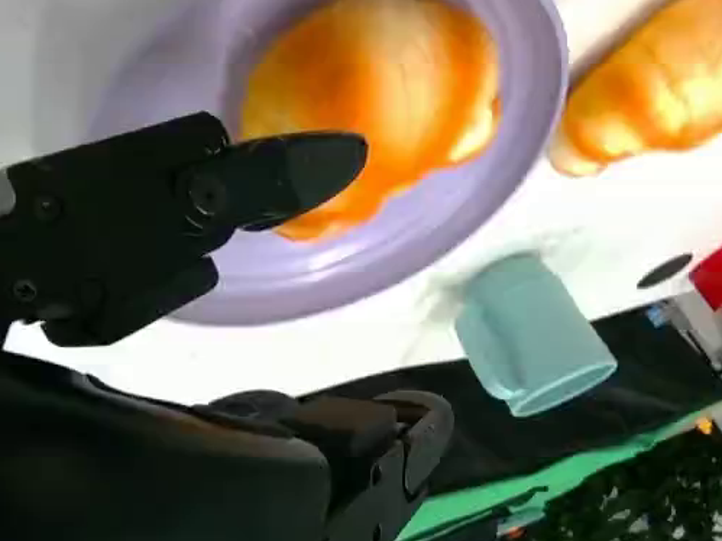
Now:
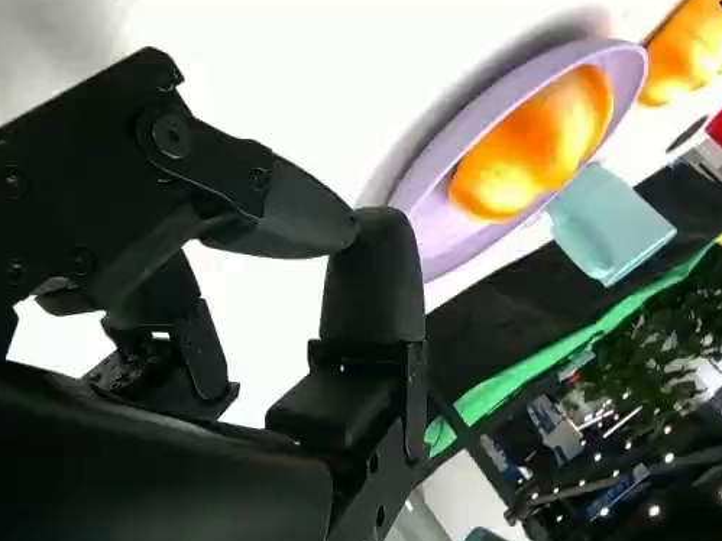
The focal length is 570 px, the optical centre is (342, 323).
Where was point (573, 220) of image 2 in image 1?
[487, 317]
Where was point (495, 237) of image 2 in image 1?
[352, 295]
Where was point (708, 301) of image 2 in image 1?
[684, 491]
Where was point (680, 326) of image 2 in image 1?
[653, 510]
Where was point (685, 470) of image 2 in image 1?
out of view
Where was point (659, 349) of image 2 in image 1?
[626, 528]
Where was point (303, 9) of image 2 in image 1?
out of view
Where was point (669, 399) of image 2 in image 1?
out of view
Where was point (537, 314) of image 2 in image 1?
[471, 447]
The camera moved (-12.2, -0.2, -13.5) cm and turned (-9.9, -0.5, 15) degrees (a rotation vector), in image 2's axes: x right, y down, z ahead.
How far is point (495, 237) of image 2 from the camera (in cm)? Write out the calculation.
In image 1: (352, 295)
Lens distortion: small
With the camera's turn undone = (352, 295) rotated by (9.9, 0.5, -15) degrees = (336, 193)
Parallax in x = 336 − 495 = -159 px
Pixels from centre = 336 − 342 = -6 px
Depth = (focal length × move right − pixels from centre × move ahead) ÷ parallax = (570 × (-12.2) − (-6) × (-13.5)) ÷ (-159) = (-6954 − 81) ÷ (-159) = -7035 ÷ (-159) = 44.2 cm
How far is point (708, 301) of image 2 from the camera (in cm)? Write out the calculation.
In image 1: (684, 491)
Lens distortion: small
With the camera's turn undone = (684, 491) rotated by (9.9, 0.5, -15) degrees = (702, 298)
Parallax in x = 702 − 708 = -6 px, too small to triangulate
Depth ≈ 400.2 cm
